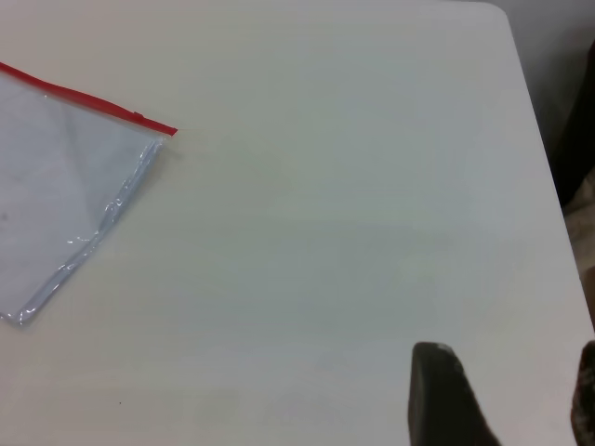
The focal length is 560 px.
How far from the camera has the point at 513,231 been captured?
0.54 metres

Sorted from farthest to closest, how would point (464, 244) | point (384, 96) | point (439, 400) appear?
point (384, 96)
point (464, 244)
point (439, 400)

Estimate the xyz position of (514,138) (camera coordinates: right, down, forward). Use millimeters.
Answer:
(235, -94, 603)

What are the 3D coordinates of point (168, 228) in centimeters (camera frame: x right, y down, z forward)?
(-11.7, 0.0, 53.6)

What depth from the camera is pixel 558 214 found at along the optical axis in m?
0.56

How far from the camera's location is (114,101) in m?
0.62

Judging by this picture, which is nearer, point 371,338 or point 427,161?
point 371,338

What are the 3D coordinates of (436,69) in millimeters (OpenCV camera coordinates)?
(165, -183, 654)

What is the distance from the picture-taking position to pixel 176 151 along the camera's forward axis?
58.5cm

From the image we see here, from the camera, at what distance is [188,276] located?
511 millimetres

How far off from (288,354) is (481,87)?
379 millimetres

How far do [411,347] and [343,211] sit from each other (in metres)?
0.15

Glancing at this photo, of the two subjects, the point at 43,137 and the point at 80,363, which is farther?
the point at 43,137

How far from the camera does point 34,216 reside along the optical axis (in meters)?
0.54

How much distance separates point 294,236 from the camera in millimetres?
534

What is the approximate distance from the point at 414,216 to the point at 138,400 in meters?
0.30

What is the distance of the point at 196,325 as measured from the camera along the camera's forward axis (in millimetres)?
487

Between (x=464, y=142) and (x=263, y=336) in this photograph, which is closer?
(x=263, y=336)

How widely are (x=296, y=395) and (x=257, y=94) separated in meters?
0.33

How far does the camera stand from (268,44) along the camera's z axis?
670 mm

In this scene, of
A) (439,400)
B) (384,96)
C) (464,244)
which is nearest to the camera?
(439,400)

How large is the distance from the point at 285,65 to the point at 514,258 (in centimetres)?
32.8

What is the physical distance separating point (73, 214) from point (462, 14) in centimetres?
51.4
